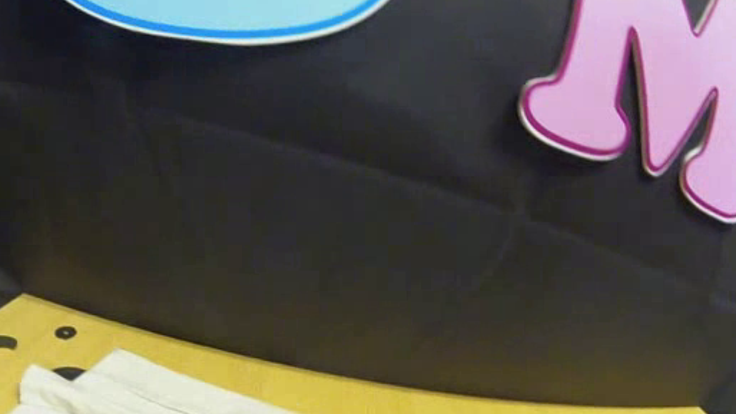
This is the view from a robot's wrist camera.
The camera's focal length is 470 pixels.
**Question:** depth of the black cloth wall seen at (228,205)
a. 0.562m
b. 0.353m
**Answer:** b

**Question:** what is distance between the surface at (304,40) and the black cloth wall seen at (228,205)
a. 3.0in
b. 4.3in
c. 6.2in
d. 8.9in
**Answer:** c

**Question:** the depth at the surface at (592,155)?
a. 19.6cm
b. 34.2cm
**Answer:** b

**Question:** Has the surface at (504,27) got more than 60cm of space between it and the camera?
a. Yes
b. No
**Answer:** b

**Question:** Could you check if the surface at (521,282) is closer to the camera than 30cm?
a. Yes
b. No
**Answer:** b

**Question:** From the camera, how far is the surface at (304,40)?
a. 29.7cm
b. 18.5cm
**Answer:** a

